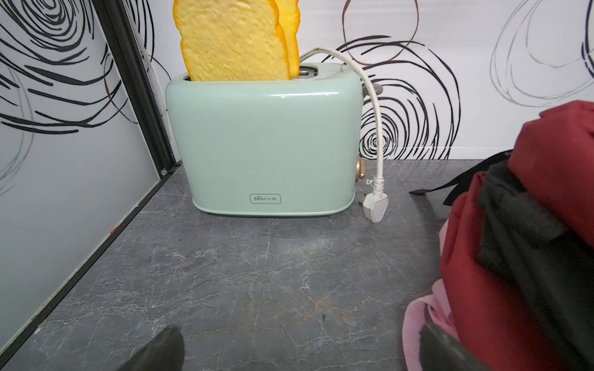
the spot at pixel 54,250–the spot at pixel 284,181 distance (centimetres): 30.1
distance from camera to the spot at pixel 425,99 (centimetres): 45.2
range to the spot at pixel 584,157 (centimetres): 12.2
